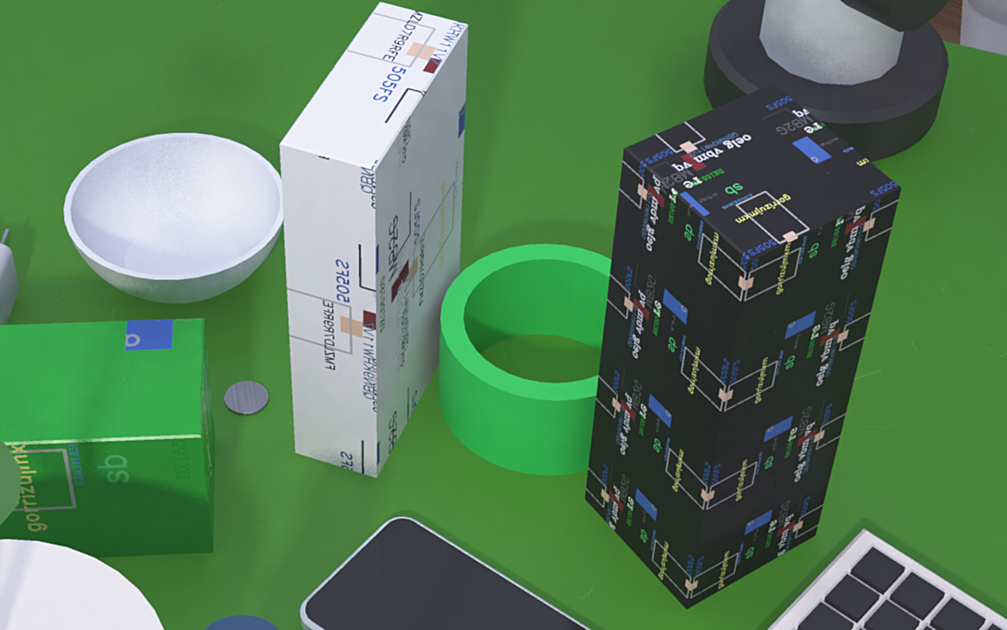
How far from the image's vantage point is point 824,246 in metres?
0.680

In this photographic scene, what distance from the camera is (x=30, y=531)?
78.5 centimetres

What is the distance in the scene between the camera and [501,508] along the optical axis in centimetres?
83.0

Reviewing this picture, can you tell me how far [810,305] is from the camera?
700 millimetres

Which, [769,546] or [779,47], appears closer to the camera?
[769,546]

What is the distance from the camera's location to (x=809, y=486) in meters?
0.792

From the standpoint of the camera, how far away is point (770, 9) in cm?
99.3

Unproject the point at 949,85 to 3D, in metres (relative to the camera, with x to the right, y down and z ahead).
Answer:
(0.241, -0.124, 1.051)

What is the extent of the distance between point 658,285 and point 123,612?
0.733 feet

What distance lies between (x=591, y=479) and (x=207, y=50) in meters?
0.365

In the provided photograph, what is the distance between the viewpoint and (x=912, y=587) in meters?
0.788

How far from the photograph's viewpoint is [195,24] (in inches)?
41.76

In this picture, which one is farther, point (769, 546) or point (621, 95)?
point (621, 95)

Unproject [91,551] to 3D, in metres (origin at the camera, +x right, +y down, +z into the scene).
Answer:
(-0.169, 0.097, 0.798)

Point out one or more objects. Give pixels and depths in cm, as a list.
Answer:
- box [373, 233]: 73.7 cm
- coin [246, 398]: 86.5 cm

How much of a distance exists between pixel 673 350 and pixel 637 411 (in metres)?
0.049

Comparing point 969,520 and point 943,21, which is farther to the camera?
point 943,21

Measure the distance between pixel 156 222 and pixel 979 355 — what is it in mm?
396
